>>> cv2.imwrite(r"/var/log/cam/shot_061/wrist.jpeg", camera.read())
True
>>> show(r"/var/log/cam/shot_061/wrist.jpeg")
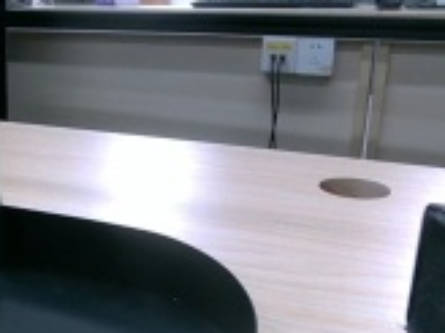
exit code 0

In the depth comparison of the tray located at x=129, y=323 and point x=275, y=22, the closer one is the tray located at x=129, y=323.
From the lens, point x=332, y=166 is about 49.8 centimeters away.
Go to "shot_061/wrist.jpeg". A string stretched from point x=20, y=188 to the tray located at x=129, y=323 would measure 22.6 centimeters.
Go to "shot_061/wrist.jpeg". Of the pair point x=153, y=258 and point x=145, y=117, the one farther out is point x=145, y=117.
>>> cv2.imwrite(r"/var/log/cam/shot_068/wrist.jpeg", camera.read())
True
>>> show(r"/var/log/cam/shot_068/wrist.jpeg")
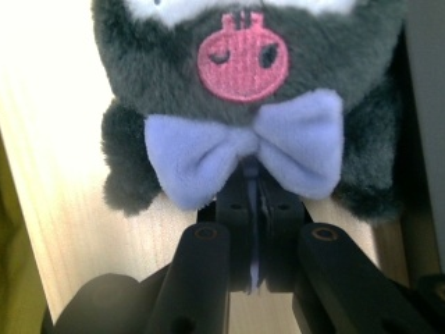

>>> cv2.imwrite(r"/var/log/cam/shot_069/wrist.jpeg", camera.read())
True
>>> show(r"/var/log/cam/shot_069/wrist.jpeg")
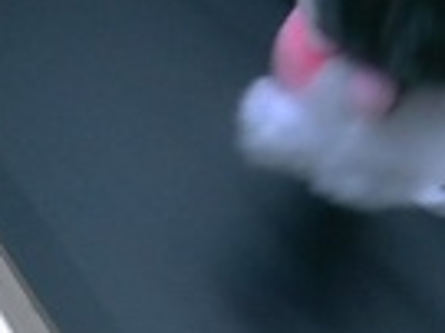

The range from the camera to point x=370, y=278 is 21.4 centimeters.
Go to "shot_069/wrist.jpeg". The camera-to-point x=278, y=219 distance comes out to 22.3 centimeters.
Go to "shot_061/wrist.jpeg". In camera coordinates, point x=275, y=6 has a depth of 139.5 centimeters.
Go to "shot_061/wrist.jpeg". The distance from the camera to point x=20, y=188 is 42.6 centimeters.
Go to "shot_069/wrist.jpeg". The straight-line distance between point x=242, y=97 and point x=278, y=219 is 4.9 centimeters.
